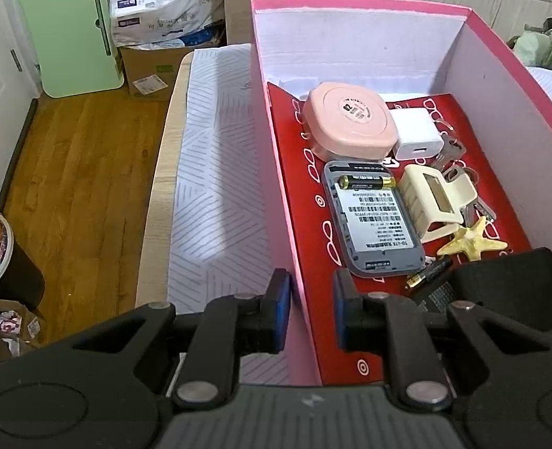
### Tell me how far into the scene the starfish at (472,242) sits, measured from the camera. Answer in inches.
Approx. 10 in

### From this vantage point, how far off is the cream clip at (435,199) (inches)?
Approx. 11 in

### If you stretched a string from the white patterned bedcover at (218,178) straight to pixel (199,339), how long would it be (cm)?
Approx. 25 cm

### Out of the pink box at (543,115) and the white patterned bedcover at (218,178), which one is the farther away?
The white patterned bedcover

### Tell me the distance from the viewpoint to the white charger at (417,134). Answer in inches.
Approx. 13 in

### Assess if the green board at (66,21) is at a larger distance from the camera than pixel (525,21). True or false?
True

